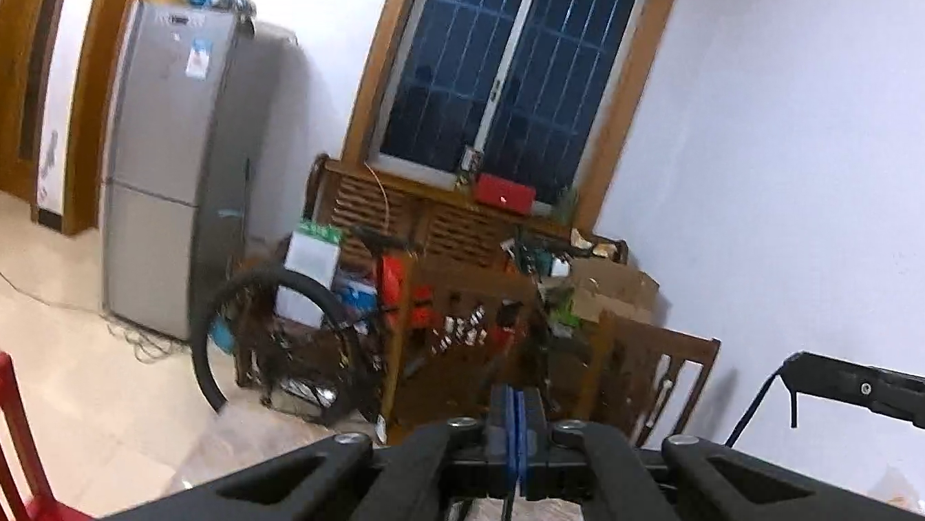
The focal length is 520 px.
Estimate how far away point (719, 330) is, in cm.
168.9
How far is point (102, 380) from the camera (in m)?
1.514
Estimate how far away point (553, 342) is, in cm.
187.1
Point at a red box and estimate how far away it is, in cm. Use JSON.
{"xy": [491, 189], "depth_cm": 235.5}
